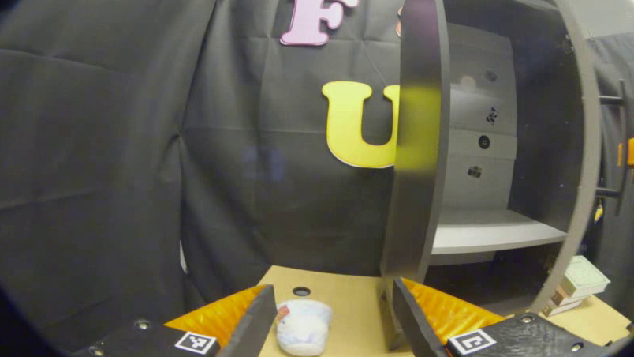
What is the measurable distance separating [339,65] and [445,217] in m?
0.670

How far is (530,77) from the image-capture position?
18.90 inches

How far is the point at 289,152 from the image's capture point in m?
0.825

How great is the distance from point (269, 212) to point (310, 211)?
5.58 inches

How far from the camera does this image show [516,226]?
437 millimetres

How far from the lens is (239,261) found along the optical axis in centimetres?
86.8

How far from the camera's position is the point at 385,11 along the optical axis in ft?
2.634

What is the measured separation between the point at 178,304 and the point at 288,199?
674 millimetres

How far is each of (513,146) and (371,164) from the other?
47.3 cm

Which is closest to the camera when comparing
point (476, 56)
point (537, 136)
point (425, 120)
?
point (425, 120)

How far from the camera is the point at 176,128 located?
802mm

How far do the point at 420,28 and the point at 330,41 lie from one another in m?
0.491

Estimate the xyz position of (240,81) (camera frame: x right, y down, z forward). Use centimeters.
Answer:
(-28.0, -38.9, 81.9)

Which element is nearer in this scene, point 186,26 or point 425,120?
point 425,120

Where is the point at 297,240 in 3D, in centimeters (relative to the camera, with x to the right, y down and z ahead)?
(-7.0, 24.9, 86.5)

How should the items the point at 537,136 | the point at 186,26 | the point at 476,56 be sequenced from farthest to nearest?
1. the point at 186,26
2. the point at 476,56
3. the point at 537,136

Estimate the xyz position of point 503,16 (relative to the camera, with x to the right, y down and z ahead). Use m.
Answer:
(0.493, -0.480, 0.394)

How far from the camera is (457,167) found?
0.632 meters

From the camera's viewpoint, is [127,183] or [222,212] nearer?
[127,183]

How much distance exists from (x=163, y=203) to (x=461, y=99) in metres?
1.031

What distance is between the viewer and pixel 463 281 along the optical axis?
0.515 m

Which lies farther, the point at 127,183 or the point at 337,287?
the point at 337,287

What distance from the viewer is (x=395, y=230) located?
1.955ft
